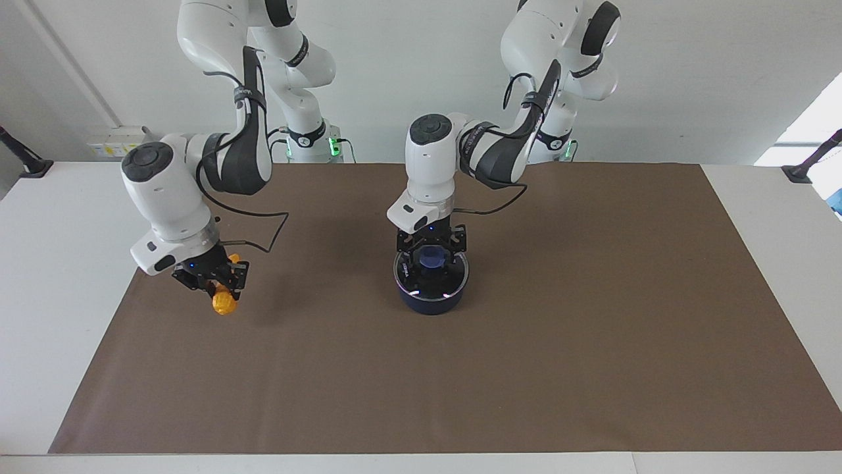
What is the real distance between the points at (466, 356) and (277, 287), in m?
0.481
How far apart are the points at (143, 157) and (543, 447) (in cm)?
84.2
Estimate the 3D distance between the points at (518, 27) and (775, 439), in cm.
94.6
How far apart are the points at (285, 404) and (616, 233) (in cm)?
91.3
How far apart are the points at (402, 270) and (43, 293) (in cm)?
86.5
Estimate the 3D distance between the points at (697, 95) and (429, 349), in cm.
176.3
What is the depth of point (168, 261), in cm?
64.2
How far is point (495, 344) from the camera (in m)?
0.907
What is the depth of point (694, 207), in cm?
115.5
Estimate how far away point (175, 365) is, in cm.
86.7
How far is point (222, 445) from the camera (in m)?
0.778
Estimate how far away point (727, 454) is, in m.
0.786
